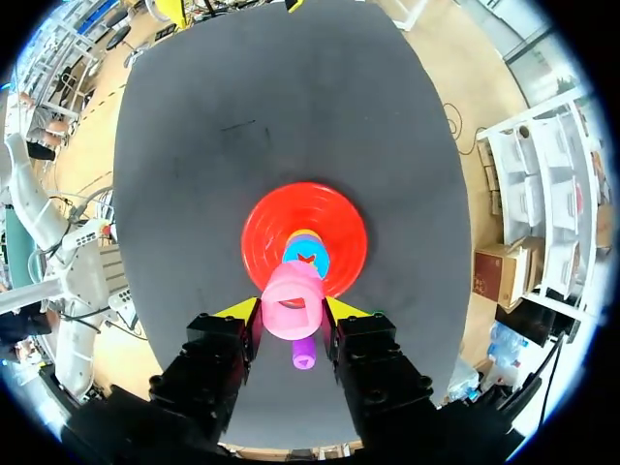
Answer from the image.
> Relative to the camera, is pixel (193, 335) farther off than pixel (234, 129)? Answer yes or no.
No.
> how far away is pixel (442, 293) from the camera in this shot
About 29.7 cm from the camera.
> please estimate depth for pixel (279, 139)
Roughly 28.3 cm from the viewpoint.
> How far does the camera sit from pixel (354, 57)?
Estimated at 27.2 cm.
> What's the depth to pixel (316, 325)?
It's 10.3 cm away.
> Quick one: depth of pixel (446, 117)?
Depth: 27.8 cm.
